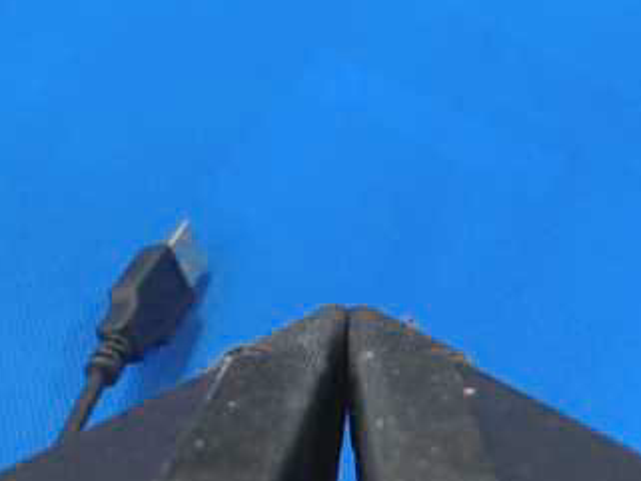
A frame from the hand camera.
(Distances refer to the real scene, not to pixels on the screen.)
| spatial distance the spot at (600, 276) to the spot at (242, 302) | 8.9 cm |
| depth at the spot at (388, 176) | 31.9 cm |
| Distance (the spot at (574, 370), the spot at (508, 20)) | 12.3 cm |
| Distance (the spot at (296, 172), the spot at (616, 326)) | 8.4 cm |
